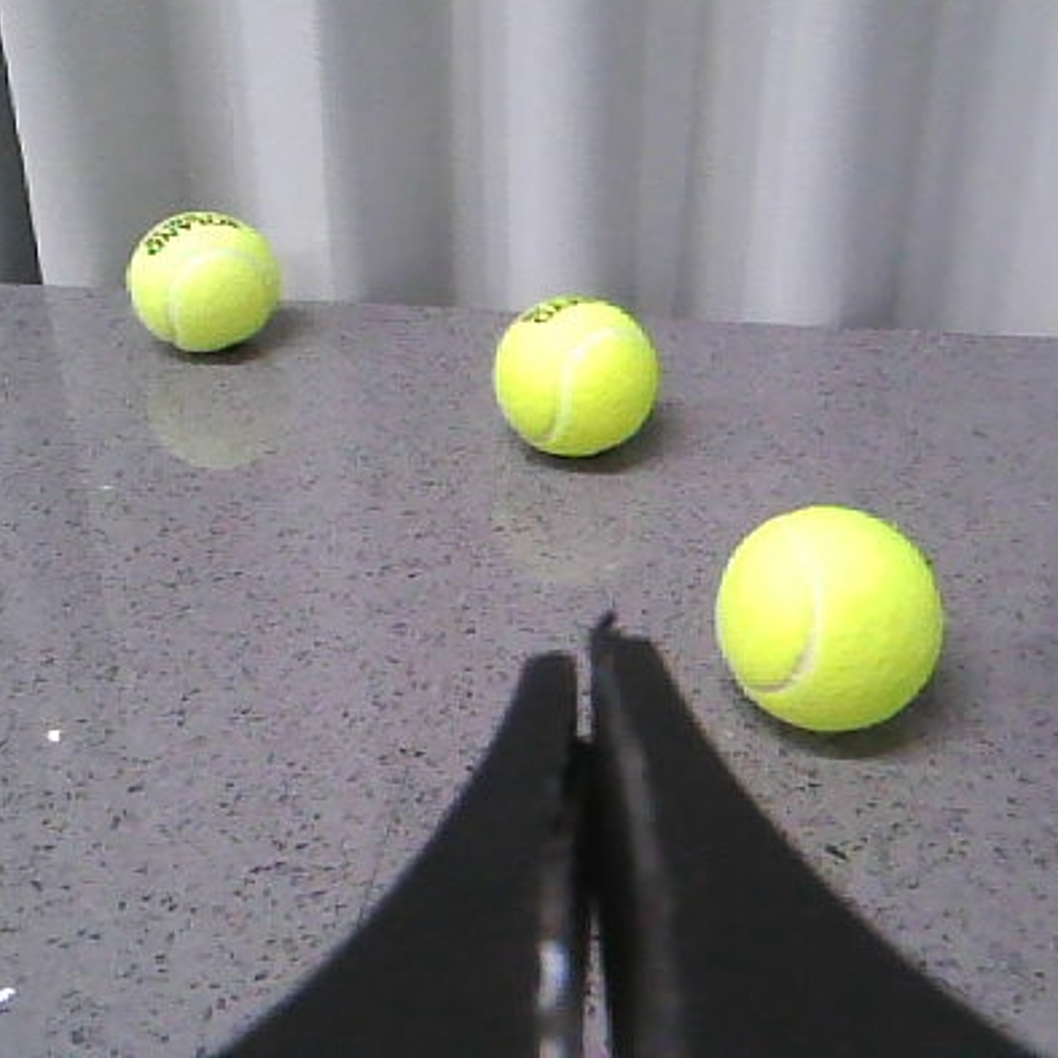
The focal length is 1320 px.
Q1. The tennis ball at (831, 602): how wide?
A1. 6.4 cm

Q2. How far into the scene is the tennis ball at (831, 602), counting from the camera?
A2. 37.4 cm

